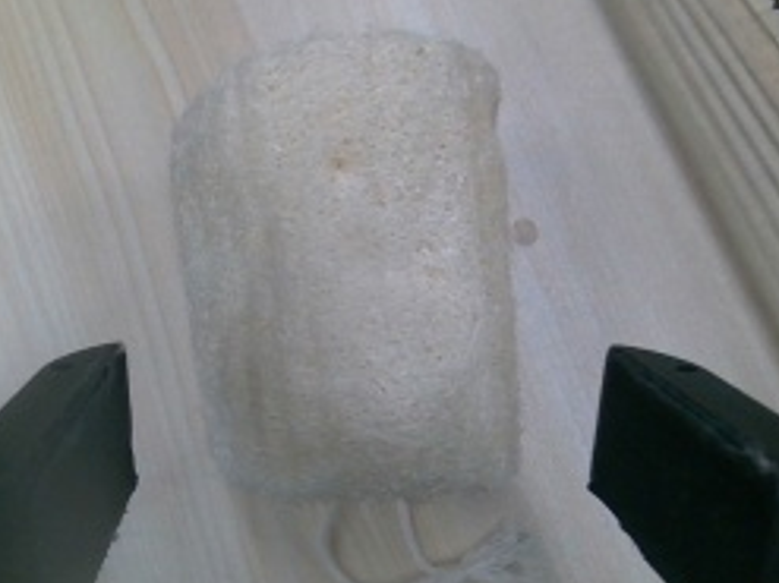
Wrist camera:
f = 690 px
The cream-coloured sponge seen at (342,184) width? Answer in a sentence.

The cream-coloured sponge seen at (342,184) is roughly 57 mm across.

